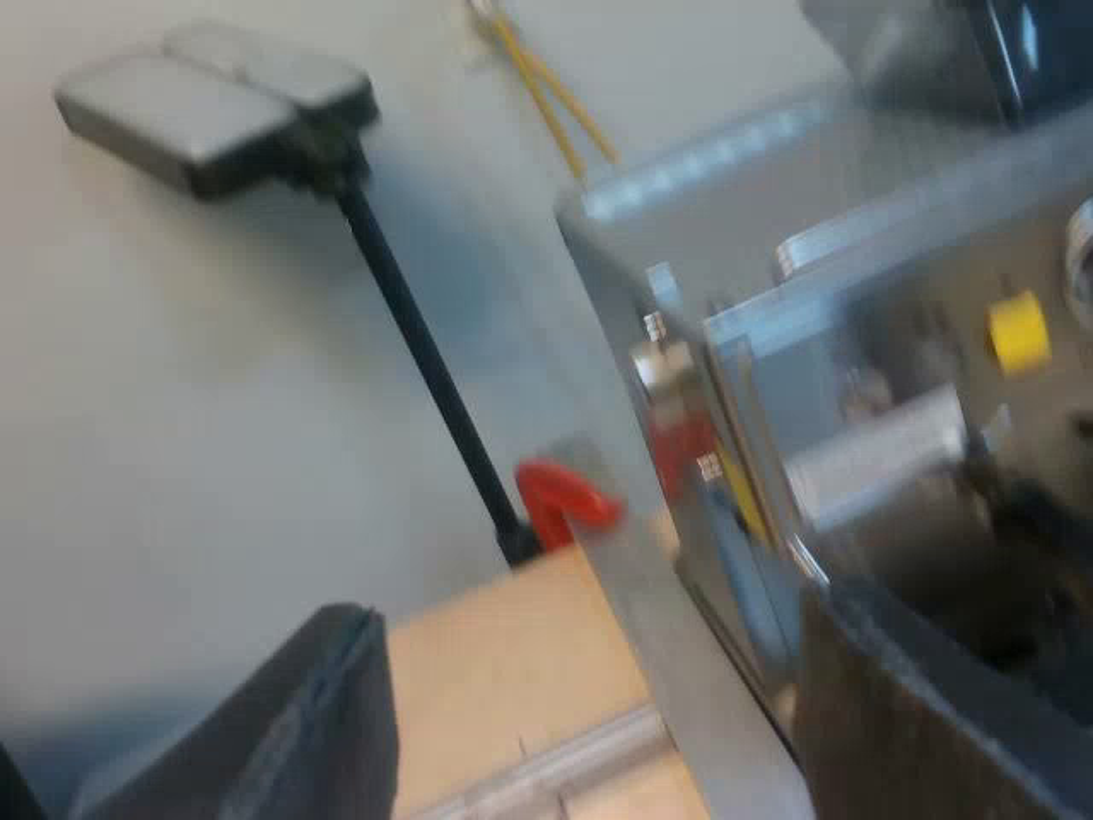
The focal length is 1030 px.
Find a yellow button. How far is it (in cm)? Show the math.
Pixel: (1018, 328)
Opposite edges: (993, 343), (1046, 323)
Apparent span = sqrt((1046 - 993)**2 + (343 - 323)**2) = 57 px
Actual span ~ 2.0 cm
Distance from the camera = focal length * actual span / apparent span = 1030 * 2.0 / 57 = 36.1 cm
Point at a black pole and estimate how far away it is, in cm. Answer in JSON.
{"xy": [514, 537], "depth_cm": 99.1}
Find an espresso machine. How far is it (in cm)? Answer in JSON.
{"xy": [841, 289], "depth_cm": 35.7}
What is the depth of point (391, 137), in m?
1.108
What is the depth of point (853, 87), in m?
0.528
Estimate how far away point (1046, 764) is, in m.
0.076
